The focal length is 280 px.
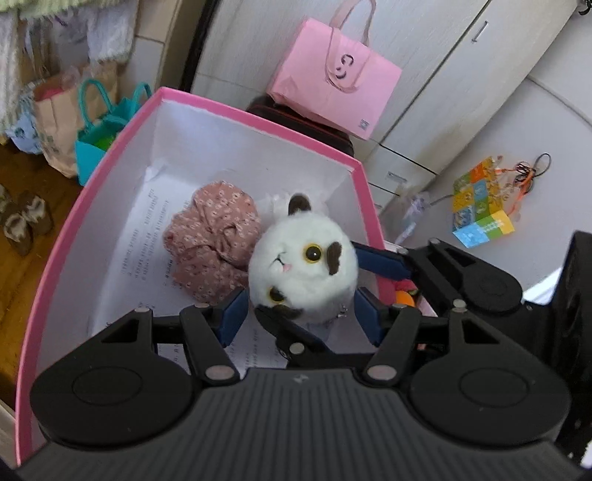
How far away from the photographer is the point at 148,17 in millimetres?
622

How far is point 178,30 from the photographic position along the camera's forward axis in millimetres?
719

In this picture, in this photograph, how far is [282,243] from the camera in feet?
0.497

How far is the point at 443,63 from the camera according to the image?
69.1 centimetres

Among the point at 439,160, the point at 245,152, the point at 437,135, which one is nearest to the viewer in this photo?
the point at 245,152

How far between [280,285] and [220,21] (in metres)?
0.804

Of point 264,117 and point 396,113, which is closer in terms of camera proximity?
point 264,117

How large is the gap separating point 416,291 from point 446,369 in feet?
0.885

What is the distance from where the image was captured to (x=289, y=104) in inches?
27.71

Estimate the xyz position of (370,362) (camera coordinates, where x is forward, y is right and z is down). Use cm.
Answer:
(6.4, 1.9, 3.5)

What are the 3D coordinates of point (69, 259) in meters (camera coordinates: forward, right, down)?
(0.106, -0.119, 0.016)

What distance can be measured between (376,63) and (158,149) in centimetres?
66.6

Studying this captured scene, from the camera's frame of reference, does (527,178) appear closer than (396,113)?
Yes

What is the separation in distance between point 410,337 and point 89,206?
0.167 meters

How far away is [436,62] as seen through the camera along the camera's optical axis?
69.7 cm

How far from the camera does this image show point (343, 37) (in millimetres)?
615

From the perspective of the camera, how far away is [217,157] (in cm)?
25.2

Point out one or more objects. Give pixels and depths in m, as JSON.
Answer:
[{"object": "colourful cube", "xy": [479, 207], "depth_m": 0.719}, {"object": "round white plush toy", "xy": [303, 266], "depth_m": 0.145}, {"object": "teal bag", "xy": [100, 133], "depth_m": 0.644}, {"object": "pink paper bag", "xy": [333, 78], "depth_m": 0.663}, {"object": "open pink box", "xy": [259, 124], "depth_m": 0.228}, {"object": "crumpled pink floral cloth", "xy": [211, 241], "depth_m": 0.217}]
